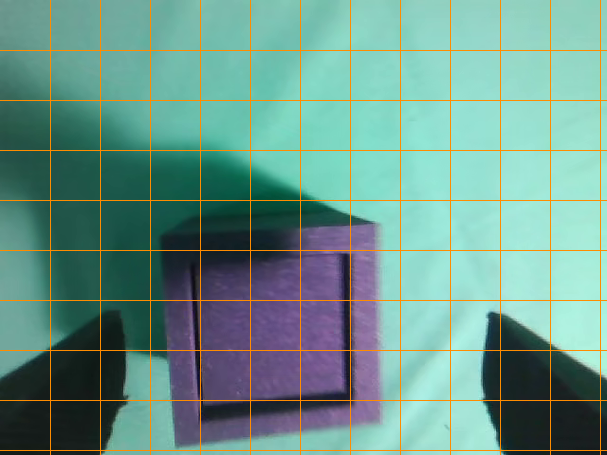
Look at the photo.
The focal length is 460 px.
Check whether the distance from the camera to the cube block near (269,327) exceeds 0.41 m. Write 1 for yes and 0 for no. 0
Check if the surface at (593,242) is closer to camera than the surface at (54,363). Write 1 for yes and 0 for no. 0
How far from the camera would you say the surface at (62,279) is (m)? 0.250 m
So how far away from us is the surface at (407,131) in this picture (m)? 0.267 m
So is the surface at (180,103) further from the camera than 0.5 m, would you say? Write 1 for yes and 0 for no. 0
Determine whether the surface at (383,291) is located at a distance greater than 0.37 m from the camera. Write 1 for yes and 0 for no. 0
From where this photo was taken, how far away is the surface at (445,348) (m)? 0.279 m
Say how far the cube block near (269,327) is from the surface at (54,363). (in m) 0.101 m
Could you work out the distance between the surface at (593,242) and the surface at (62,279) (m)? 0.308 m
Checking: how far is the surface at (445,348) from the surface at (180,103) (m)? 0.207 m
